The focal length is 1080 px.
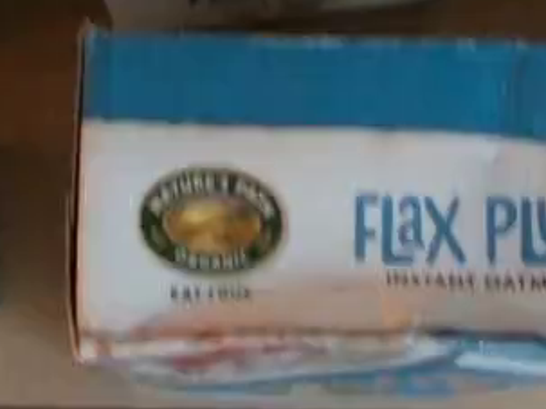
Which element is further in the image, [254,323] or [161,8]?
[161,8]

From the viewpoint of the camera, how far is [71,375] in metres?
0.407

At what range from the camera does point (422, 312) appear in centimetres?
21.9

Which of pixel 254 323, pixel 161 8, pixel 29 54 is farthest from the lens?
pixel 29 54

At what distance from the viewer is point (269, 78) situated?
22.4 centimetres

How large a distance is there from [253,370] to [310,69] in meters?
0.092

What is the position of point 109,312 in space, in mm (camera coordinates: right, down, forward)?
(-32, 21, 211)

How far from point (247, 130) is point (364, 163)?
0.082ft

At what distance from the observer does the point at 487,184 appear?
0.741 feet

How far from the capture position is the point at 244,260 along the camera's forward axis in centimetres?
21.8

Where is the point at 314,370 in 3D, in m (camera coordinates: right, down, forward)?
(0.011, 0.044, 0.286)

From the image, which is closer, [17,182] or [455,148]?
[455,148]

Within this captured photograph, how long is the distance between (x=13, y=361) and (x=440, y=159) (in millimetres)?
234

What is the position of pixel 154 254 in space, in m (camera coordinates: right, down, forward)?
(-0.024, 0.010, 0.215)

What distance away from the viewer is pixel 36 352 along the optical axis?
40.7cm

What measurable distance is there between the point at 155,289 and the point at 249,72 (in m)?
0.048

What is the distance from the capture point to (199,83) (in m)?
0.222

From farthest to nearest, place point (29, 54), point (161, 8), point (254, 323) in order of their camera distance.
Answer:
point (29, 54)
point (161, 8)
point (254, 323)

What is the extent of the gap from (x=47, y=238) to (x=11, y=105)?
5.5cm

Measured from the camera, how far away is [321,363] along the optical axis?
0.882 feet

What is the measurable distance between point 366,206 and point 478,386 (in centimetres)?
9.9

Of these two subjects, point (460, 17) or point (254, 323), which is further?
point (460, 17)

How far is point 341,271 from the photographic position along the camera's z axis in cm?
22.0
